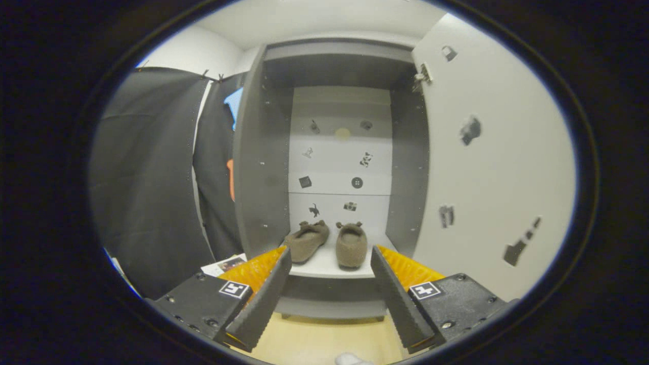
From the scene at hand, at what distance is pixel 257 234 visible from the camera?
0.337 meters

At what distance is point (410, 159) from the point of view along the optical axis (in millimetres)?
394

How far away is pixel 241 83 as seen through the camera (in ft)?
2.555

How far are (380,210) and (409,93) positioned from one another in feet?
1.488

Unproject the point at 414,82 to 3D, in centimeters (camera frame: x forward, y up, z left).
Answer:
(30.2, 29.1, -22.3)

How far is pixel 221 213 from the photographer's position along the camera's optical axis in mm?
816

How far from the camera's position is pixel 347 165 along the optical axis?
57.1 cm

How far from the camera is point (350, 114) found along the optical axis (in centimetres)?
55.9

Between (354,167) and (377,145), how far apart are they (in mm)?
121

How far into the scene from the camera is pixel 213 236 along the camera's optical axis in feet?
2.757

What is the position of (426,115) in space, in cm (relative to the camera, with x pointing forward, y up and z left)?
(28.3, 16.7, -21.5)

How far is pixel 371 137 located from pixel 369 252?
0.439m

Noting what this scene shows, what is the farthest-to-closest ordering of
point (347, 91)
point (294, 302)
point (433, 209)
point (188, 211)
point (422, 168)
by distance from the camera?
point (188, 211)
point (347, 91)
point (294, 302)
point (422, 168)
point (433, 209)

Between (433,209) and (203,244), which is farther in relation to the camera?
(203,244)

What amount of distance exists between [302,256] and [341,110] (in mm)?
554

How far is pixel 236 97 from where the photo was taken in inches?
30.90

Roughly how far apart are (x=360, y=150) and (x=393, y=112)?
0.211m

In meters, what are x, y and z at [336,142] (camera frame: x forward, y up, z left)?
(0.570, 0.160, -0.040)

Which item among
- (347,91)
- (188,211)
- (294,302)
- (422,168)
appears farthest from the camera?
(188,211)

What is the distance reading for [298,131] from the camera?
0.577 metres

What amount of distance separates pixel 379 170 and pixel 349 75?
39.6 centimetres

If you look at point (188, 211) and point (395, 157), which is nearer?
point (395, 157)

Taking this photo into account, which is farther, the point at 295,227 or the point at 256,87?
the point at 295,227
